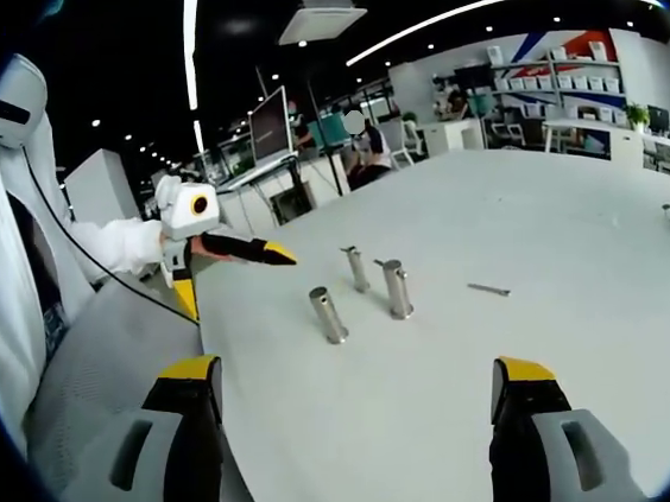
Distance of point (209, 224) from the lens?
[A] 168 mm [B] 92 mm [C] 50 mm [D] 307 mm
D
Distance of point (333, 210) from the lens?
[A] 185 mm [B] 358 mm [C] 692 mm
C
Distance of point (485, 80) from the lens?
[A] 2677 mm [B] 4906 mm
A
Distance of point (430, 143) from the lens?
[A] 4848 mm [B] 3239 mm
B
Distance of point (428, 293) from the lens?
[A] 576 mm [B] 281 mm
B
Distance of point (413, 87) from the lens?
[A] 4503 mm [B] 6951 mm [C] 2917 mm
A
